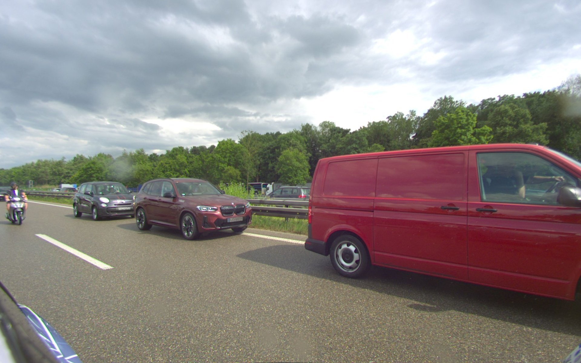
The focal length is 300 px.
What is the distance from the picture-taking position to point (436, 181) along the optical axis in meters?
3.84

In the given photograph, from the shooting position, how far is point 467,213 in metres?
3.55

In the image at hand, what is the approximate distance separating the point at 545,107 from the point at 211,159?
198ft

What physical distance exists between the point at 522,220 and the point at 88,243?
29.5ft

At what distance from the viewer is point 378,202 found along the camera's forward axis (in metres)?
4.30

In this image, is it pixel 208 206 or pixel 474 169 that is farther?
pixel 208 206

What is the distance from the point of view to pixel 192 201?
809cm

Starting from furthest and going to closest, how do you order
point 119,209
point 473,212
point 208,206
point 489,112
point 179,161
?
point 179,161 → point 489,112 → point 119,209 → point 208,206 → point 473,212

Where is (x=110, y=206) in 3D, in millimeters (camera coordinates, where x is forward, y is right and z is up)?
(12580, -7322, -1035)

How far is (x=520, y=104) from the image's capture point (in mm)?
54921

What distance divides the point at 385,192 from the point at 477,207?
1.12 m

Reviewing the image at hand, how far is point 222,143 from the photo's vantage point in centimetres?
6191

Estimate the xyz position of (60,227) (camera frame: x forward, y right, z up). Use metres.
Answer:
(11.25, -8.41, -1.69)

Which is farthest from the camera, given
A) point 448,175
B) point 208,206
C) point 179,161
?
point 179,161

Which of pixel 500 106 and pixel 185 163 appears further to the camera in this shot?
pixel 185 163

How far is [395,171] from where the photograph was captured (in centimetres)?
423

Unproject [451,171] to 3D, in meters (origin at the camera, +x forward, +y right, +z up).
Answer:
(3.74, 2.05, 0.11)

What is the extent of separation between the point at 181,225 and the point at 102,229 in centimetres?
411

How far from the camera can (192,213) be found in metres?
7.76

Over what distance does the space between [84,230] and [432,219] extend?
11.0 meters

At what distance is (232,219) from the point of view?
7949 mm

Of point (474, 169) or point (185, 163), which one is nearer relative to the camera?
point (474, 169)

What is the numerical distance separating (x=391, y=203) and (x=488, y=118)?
177ft
